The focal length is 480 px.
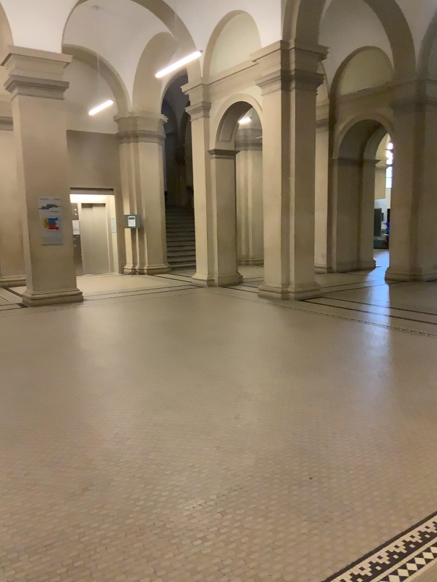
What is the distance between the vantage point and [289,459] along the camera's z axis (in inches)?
122

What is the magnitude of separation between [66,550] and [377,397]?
2775 millimetres

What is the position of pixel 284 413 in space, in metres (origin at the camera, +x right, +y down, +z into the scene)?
(0.53, 1.03, 3.83)

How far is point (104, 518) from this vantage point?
253 cm

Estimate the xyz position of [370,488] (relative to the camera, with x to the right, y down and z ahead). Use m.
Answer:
(0.87, 1.16, 2.75)

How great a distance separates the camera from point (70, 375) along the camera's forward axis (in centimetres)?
485

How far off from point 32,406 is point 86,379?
2.34ft

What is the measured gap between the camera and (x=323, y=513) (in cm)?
253

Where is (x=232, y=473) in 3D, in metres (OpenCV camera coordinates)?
(0.09, 1.15, 2.96)

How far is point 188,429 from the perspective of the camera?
358cm

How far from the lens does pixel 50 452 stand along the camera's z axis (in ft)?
10.7

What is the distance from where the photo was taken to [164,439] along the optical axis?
11.3ft

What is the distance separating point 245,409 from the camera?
3.95 meters

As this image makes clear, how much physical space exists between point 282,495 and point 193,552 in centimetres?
65

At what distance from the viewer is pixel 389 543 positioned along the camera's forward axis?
228 centimetres
